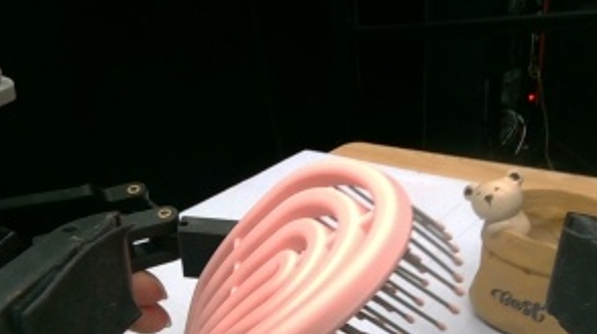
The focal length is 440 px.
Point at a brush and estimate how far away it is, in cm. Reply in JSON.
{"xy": [327, 265], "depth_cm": 9.6}
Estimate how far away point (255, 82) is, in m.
1.39
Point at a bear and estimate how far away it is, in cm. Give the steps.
Location: (494, 196)
Edge pixels: (492, 179), (501, 229)
Size in the image = √((501 - 492)² + (229 - 179)²) = 51 px
Physical size ≈ 2.9 cm
Distance = focal length × physical size / size in the image = 440 × 2.9 / 51 = 25.0 cm
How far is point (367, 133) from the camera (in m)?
1.64
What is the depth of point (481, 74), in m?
1.55
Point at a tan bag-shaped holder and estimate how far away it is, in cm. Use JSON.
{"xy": [518, 255], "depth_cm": 24.7}
